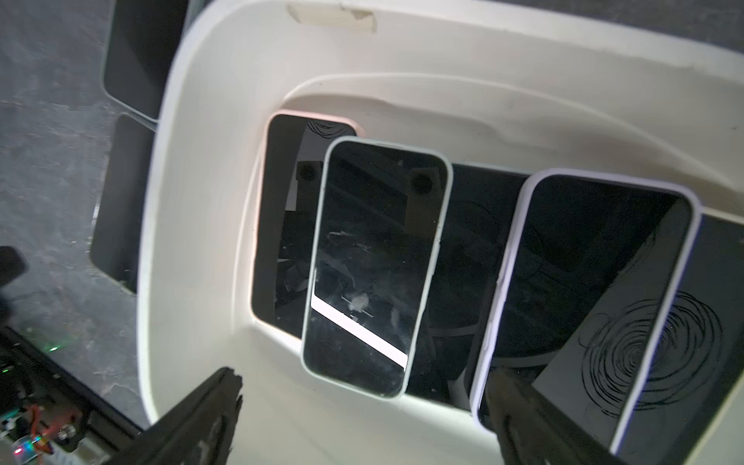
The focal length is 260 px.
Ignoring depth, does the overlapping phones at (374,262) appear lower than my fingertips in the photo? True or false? False.
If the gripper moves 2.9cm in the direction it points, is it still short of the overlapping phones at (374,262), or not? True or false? True.
